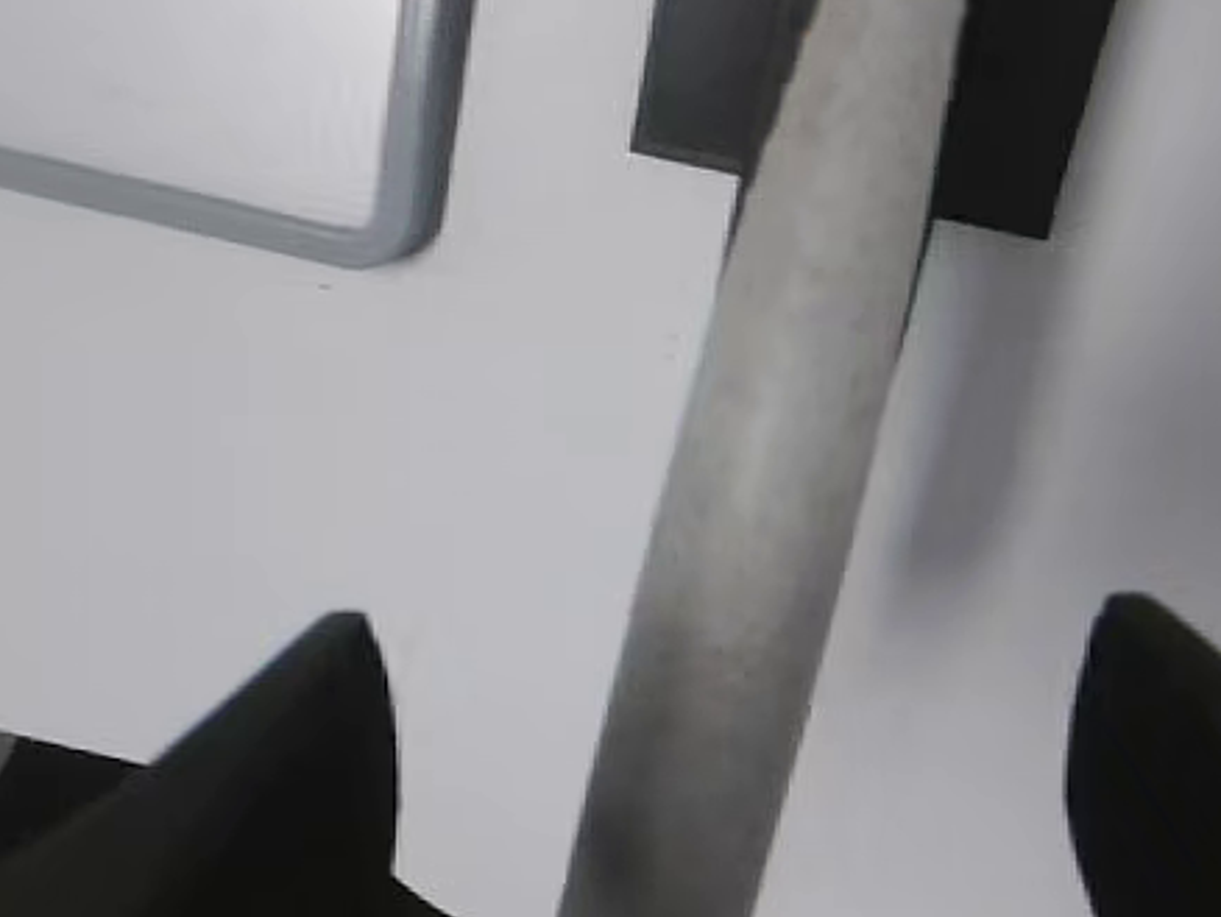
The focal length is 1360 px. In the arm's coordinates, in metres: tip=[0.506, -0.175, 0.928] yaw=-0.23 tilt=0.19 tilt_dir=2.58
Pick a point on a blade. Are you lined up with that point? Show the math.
Blade: pixel (773, 458)
Where the gripper would land: (736, 717)
Error right in the picture ≈ 0.002 m
Error up in the picture ≈ 0.023 m
Picture right, in the arm's axes = (cos(yaw), sin(yaw)) = (cos(-0.23), sin(-0.23)) = (0.974, -0.228)
Picture up, in the arm's axes = (-sin(yaw), cos(yaw)) = (0.228, 0.974)
Move = error right · picture right + error up · picture up = 0.002 · (0.974, -0.228) + 0.023 · (0.228, 0.974) = (0.007, 0.022) m
New position = tip + move = (0.506, -0.175) + (0.007, 0.022) = (0.513, -0.153) m
Distance to move = √(0.007² + 0.022²) = 0.023 m
Lined up (within 0.02 m)? 0.023 ≥ 0.02, so no
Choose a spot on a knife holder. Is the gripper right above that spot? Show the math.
Knife holder: pixel (1055, 37)
Where the gripper would land: (736, 717)
Error right in the picture ≈ 0.031 m
Error up in the picture ≈ 0.045 m
Picture right, in the arm's axes = (cos(yaw), sin(yaw)) = (cos(-0.23), sin(-0.23)) = (0.974, -0.228)
Picture up, in the arm's axes = (-sin(yaw), cos(yaw)) = (0.228, 0.974)
Move = error right · picture right + error up · picture up = 0.031 · (0.974, -0.228) + 0.045 · (0.228, 0.974) = (0.040, 0.037) m
New position = tip + move = (0.506, -0.175) + (0.040, 0.037) = (0.546, -0.138) m
Distance to move = √(0.040² + 0.037²) = 0.054 m
Lined up (within 0.02 m)? 0.054 ≥ 0.02, so no
